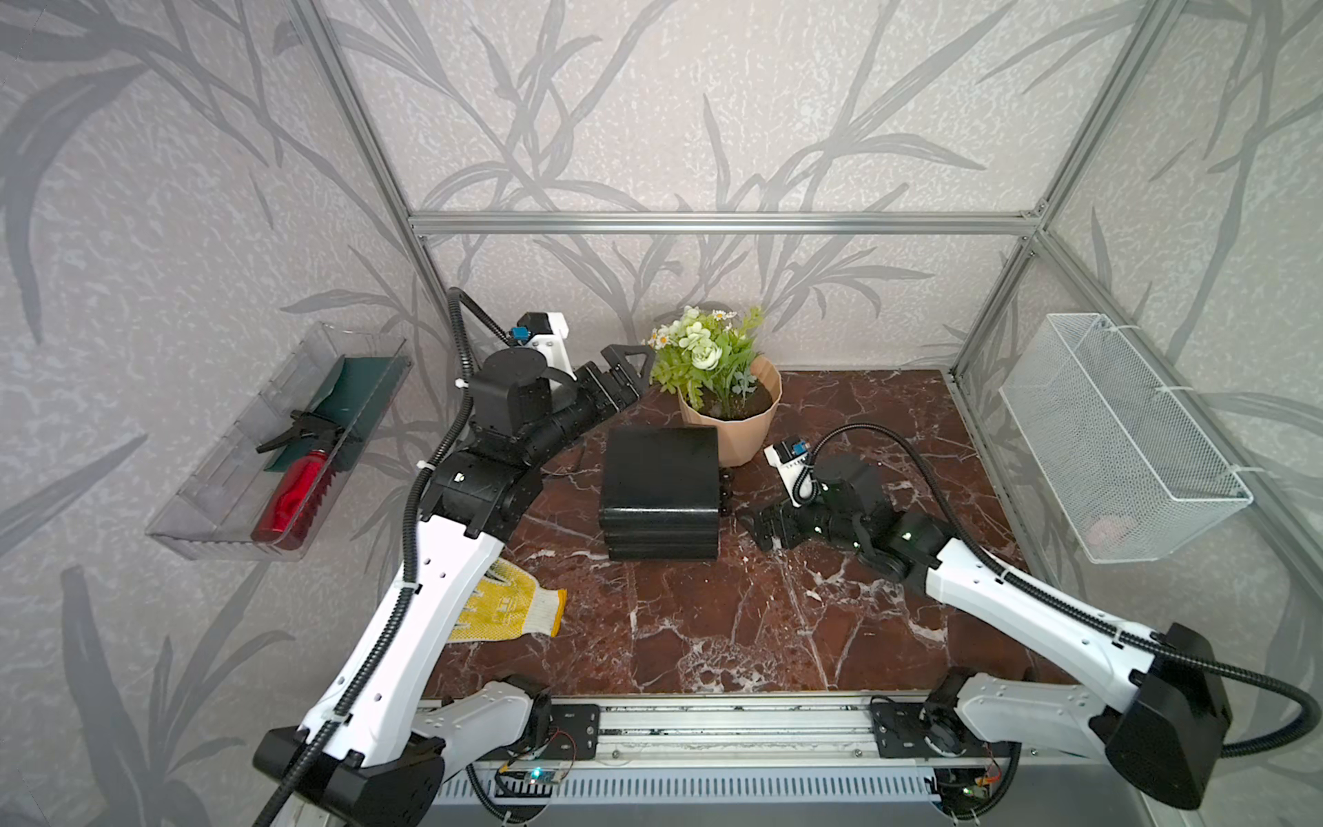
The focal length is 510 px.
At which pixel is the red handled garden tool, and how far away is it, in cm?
(286, 518), 56.8 cm
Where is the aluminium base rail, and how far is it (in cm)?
(628, 760), 73.0 cm
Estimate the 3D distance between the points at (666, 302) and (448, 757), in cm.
88.3
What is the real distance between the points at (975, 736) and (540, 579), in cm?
68.8
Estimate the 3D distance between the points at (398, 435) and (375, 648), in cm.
68.8
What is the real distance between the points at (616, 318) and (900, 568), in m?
0.832
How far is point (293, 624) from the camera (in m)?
0.721
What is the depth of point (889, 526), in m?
0.603
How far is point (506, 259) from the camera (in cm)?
103.8
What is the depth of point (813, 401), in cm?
117.8
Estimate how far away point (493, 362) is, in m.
0.471
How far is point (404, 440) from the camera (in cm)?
98.7
